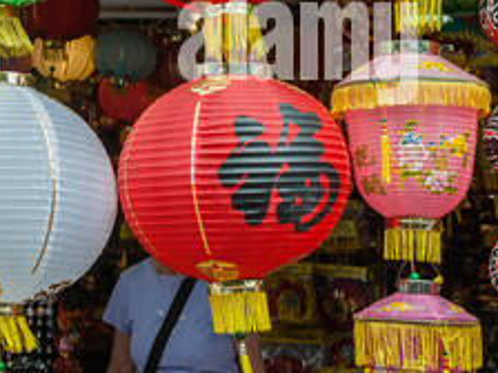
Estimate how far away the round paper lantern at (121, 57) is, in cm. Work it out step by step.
Edges: (94, 53), (157, 53)
Physical size ~ 27.9 cm
Apparent size = 157 - 94 = 63 px
Focal length ~ 1050 px
Distance from the camera = focal length * physical size / apparent size = 1050 * 27.9 / 63 = 465.0 cm
